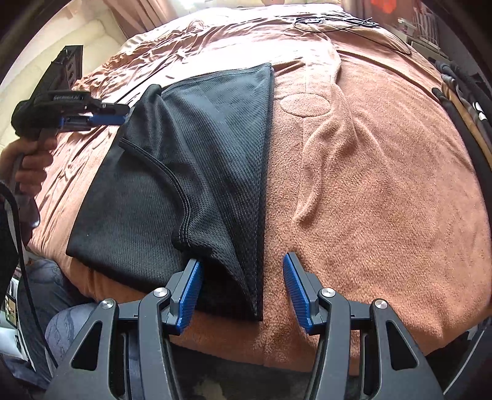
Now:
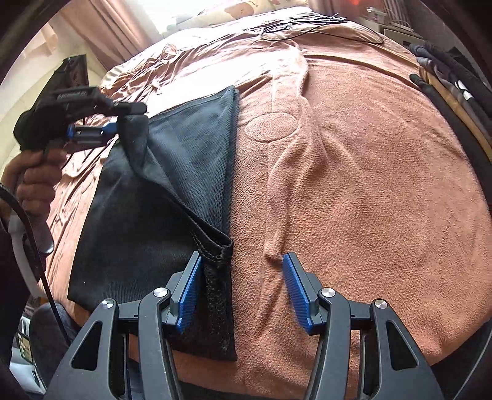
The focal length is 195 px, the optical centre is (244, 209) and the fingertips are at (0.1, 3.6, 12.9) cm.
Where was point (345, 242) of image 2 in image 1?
[370, 213]
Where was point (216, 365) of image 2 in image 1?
[238, 327]
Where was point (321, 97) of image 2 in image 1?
[352, 89]
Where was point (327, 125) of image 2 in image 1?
[358, 113]
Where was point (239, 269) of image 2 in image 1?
[272, 226]
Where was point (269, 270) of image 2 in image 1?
[300, 229]
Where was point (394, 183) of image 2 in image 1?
[412, 173]
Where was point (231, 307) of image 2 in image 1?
[261, 263]
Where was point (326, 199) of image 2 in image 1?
[355, 174]
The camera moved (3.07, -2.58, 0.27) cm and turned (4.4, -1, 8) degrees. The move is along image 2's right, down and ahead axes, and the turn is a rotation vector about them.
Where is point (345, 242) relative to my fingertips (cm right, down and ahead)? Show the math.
Same point in image 1: (370, 213)
Lens distortion: too large to triangulate
Depth by eye ≈ 13.1 cm
Right of the camera ≈ 7.6 cm
Down from the camera ≈ 2.4 cm
From the fingertips = (right, down, depth) − fingertips = (7.6, 2.4, 13.1) − (0.1, 3.6, 12.9) = (7.5, -1.2, 0.2) cm
Would closing now pinch that exact spot? no
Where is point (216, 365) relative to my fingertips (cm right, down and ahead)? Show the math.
Same point in image 1: (238, 327)
Lens distortion: too large to triangulate
Depth by eye ≈ 11.4 cm
Right of the camera ≈ -2.2 cm
Down from the camera ≈ 12.1 cm
From the fingertips = (right, down, depth) − fingertips = (-2.2, 12.1, 11.4) − (0.1, 3.6, 12.9) = (-2.3, 8.5, -1.5) cm
Would closing now pinch that exact spot? no
